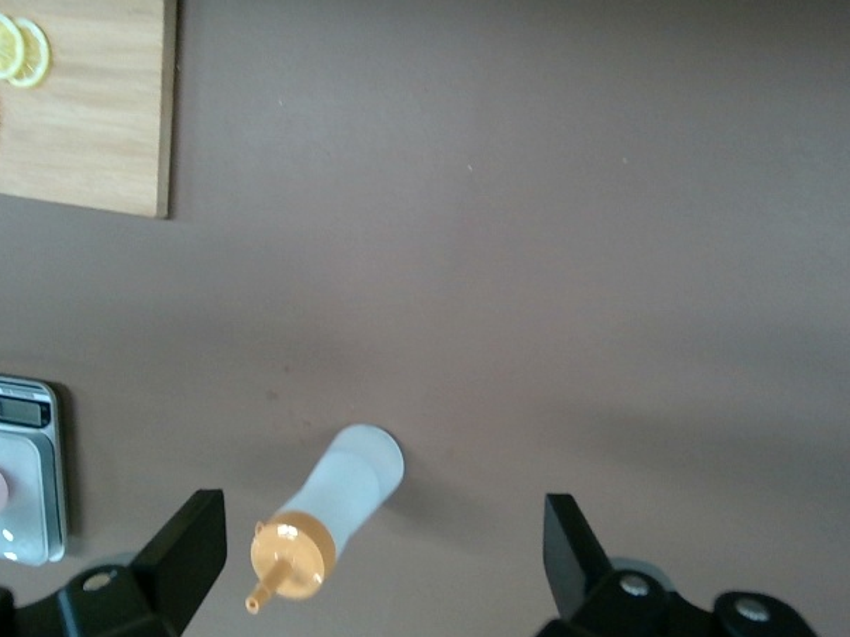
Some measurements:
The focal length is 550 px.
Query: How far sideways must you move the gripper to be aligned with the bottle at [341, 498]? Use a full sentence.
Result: With respect to the gripper tips, the lateral displacement of the bottle at [341, 498] is 4.8 cm to the left.
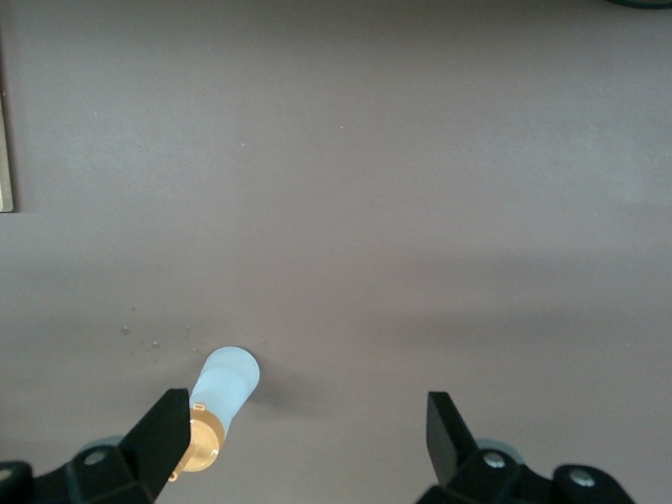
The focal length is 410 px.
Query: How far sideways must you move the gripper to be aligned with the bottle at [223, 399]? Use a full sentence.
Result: With respect to the gripper tips, the lateral displacement of the bottle at [223, 399] is 10.4 cm to the left.
